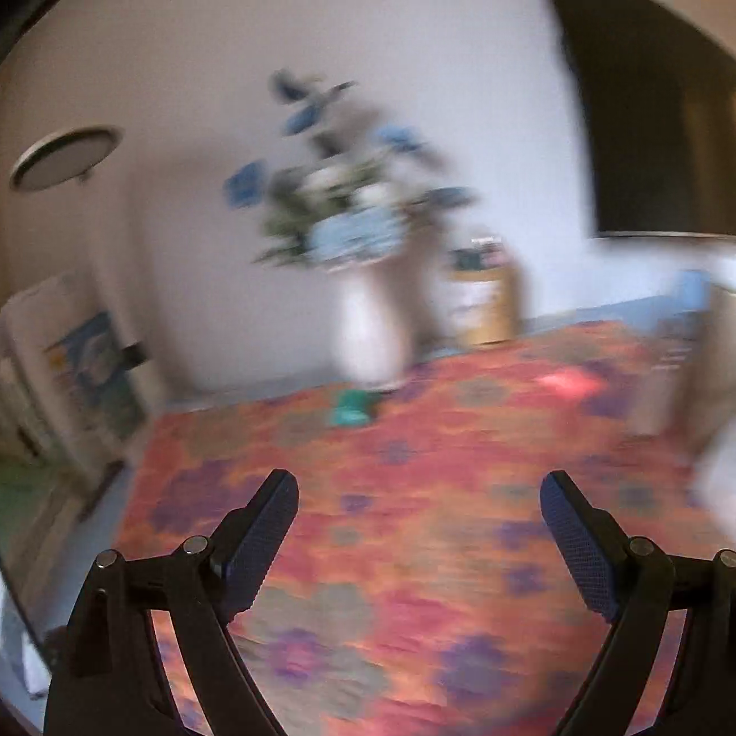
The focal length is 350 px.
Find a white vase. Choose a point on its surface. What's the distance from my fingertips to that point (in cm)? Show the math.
Where the fingertips would meet: at (415, 470), depth ≈ 13.1 cm
White vase: at (373, 341), depth ≈ 40.1 cm
Ahead = object depth − fingertip depth = 40.1 − 13.1 = 27.0 cm
Right of the fingertips ≈ -4.8 cm
Down from the fingertips ≈ -7.9 cm
Straight-line distance = √(ahead² + right² + down²) = √(27.0² + (-4.8)² + (-7.9)²) = 28.5 cm
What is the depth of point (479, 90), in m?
0.383
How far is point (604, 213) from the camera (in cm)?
41.6
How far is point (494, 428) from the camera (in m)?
0.347
